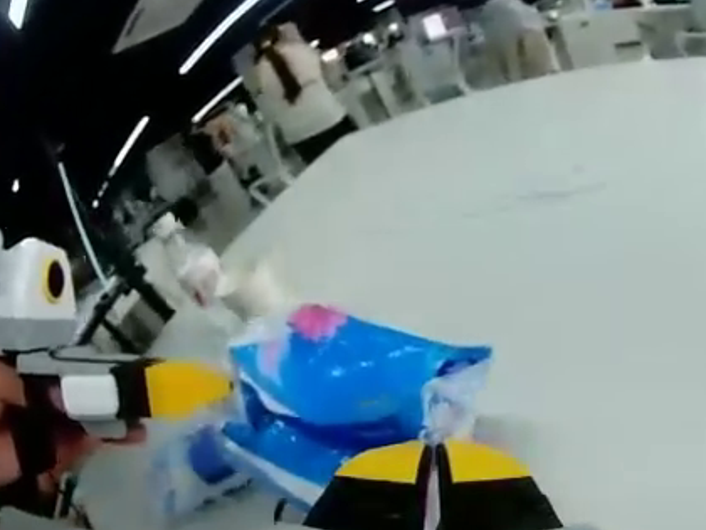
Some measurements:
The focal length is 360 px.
front-most of the surface at 231,387, the blue snack bag located at 350,365: The blue snack bag located at 350,365
further back: the surface at 237,204 or the surface at 338,305: The surface at 237,204
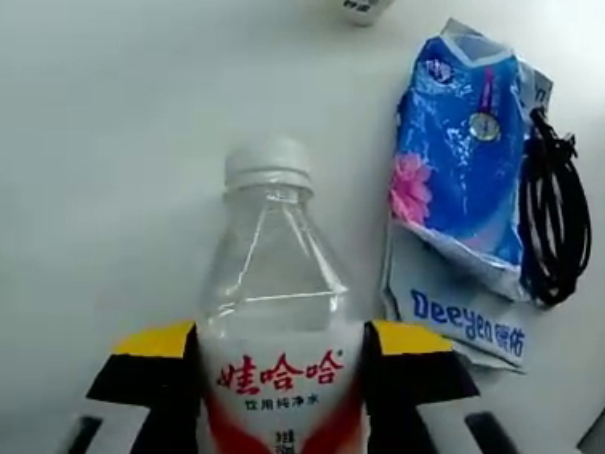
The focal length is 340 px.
further back: the round white table located at 81,84 or the surface at 543,10: The surface at 543,10
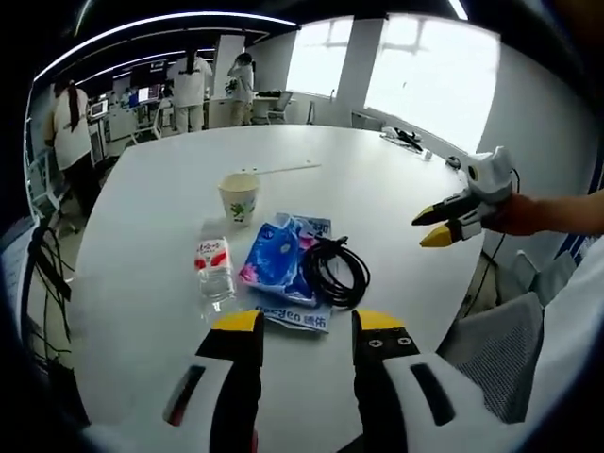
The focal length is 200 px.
further back: the paper cup located at 239,196 or the surface at 173,105: The surface at 173,105
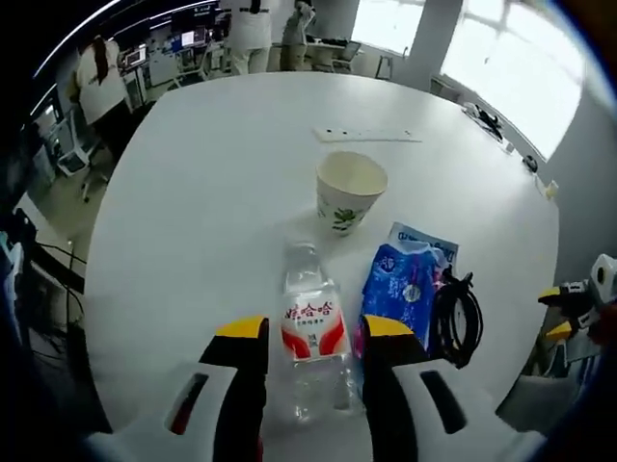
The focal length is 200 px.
further back: the surface at 383,354 or the blue pack located at 403,286: The blue pack located at 403,286
